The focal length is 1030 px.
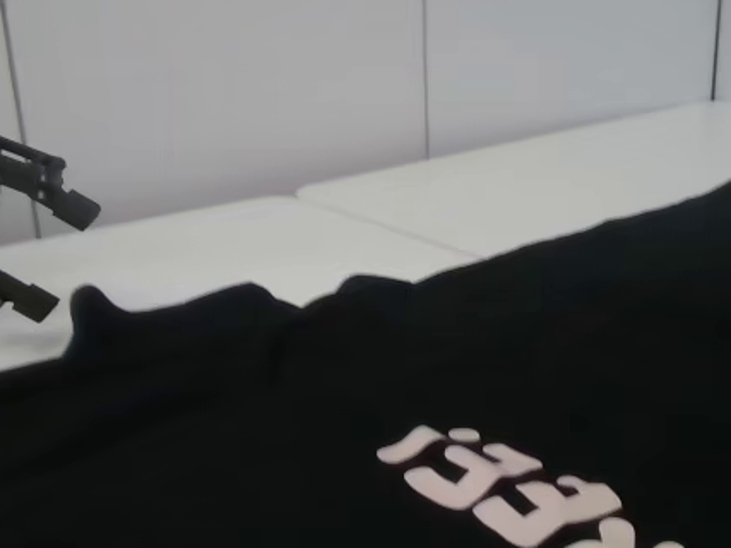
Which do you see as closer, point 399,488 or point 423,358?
point 399,488

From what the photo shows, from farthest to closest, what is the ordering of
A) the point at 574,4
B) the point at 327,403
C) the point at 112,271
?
the point at 574,4 → the point at 112,271 → the point at 327,403

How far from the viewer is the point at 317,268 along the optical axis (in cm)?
72.0

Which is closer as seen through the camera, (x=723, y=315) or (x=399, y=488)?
(x=399, y=488)

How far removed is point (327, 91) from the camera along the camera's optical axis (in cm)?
98.2

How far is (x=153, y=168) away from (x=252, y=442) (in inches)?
19.70

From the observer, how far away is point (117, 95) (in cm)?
88.0

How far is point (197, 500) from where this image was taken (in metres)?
0.419

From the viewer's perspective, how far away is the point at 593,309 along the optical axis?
2.001 ft

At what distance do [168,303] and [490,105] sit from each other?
20.92 inches

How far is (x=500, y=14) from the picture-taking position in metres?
1.059

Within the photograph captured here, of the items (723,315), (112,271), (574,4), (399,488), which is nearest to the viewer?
(399,488)

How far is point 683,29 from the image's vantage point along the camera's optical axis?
3.914ft

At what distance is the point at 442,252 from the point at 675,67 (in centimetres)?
59.5

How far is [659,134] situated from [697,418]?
2.216 feet

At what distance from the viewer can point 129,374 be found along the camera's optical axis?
53.4 cm

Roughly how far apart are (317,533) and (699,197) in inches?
21.32

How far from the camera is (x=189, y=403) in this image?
503mm

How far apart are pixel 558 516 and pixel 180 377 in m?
0.216

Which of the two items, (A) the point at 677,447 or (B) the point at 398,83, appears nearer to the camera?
(A) the point at 677,447

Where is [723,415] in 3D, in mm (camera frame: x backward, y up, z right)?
(-474, -64, 162)

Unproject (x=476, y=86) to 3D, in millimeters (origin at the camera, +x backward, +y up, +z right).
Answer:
(-1069, 194, 115)

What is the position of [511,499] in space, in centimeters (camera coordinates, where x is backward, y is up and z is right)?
(-41.1, -8.8, 5.7)
